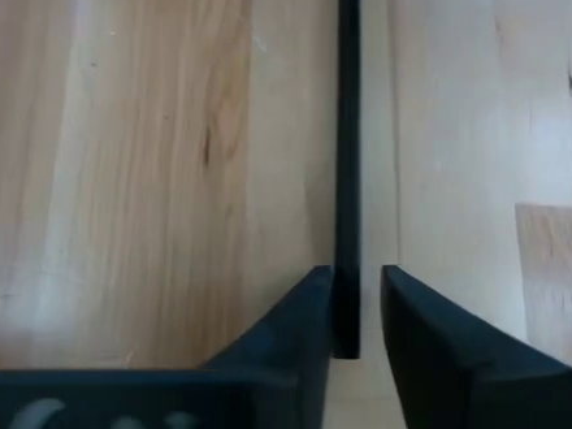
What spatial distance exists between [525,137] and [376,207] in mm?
60

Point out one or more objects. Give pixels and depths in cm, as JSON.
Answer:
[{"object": "stick", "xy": [347, 130], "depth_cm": 10.5}]

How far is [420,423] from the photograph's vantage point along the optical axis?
0.07 m

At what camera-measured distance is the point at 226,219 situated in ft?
0.31

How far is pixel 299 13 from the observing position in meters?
0.11

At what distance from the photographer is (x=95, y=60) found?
9.3 cm

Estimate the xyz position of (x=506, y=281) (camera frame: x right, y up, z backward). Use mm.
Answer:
(63, -19, -116)

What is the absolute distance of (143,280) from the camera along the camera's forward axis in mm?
88

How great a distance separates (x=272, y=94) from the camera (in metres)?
0.10

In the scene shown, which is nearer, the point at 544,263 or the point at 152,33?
the point at 152,33

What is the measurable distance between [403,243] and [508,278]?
3.7cm

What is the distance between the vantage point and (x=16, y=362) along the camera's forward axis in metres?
0.08

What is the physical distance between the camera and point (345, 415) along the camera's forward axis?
3.79 inches

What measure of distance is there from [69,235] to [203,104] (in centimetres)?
4.0

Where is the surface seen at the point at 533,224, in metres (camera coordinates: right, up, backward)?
(0.074, -0.003, -0.122)

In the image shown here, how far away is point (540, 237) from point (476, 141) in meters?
0.04

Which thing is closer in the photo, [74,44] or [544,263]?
[74,44]
